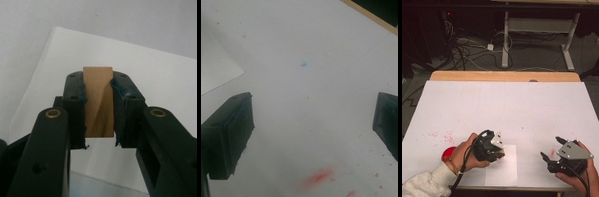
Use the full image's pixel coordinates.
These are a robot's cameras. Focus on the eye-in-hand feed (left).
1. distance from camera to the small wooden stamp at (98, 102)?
3.9 inches
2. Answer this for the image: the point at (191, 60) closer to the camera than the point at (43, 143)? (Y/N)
N
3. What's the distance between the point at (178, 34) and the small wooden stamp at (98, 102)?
4.0 inches
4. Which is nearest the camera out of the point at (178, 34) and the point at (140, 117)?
the point at (140, 117)
